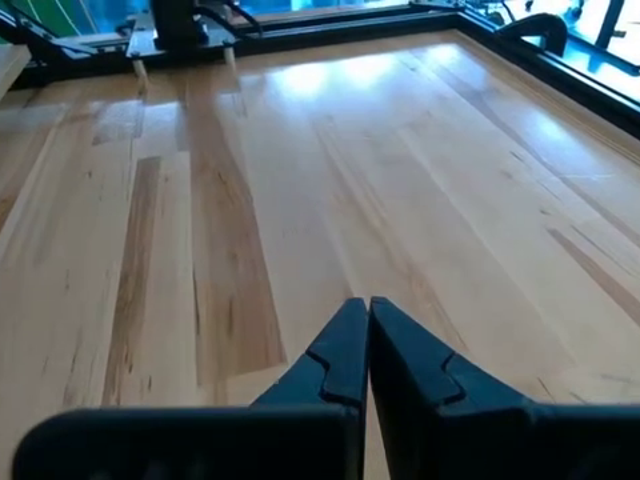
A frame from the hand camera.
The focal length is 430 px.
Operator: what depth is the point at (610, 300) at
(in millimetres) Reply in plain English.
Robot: Seen from the camera, the point at (610, 300) lies at a depth of 232 millimetres.
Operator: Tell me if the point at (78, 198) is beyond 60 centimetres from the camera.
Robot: No.
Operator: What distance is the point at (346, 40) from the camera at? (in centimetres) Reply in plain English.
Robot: The camera sees the point at (346, 40) at a depth of 57.1 centimetres.
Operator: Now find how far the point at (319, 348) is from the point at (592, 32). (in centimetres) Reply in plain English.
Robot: As the crow flies, the point at (592, 32) to the point at (319, 348) is 380.8 centimetres.
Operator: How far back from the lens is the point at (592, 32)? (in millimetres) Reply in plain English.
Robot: The distance between the lens and the point at (592, 32) is 3011 millimetres.
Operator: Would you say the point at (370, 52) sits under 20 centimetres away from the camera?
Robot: No.
